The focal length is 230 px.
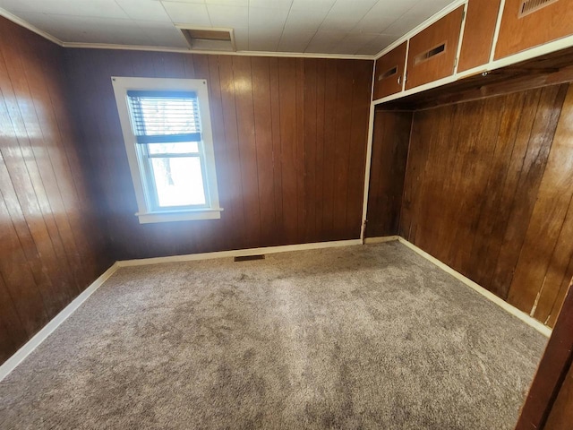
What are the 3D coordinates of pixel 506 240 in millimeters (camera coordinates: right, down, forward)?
(1837, 213, 1955)

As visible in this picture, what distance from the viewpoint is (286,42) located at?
2248 mm

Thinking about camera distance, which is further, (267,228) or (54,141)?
(267,228)

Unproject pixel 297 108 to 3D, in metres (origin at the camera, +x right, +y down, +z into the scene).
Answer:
(0.13, -1.21, 2.68)

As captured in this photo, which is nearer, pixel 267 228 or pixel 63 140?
pixel 63 140

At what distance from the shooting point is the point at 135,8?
165 cm

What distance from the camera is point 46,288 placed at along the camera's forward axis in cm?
182

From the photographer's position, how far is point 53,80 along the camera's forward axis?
2.04 meters

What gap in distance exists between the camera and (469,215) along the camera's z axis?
227 centimetres

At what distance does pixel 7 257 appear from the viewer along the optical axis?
1556 mm

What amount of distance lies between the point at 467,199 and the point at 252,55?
8.59 feet

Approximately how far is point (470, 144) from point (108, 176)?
12.0ft

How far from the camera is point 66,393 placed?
135 cm

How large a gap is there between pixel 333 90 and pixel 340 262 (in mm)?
2002

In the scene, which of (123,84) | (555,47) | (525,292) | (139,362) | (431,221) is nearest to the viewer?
(555,47)

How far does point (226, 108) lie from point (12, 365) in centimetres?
263

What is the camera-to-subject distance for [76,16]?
173cm

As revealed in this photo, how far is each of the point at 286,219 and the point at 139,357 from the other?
1.96 meters

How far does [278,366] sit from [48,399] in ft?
4.31

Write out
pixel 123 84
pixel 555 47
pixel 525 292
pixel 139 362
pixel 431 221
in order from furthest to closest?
pixel 431 221, pixel 123 84, pixel 525 292, pixel 139 362, pixel 555 47

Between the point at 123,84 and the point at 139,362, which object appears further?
the point at 123,84

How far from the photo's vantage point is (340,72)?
2662 mm

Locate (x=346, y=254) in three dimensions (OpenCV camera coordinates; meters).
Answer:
(0.75, 0.51, 2.96)
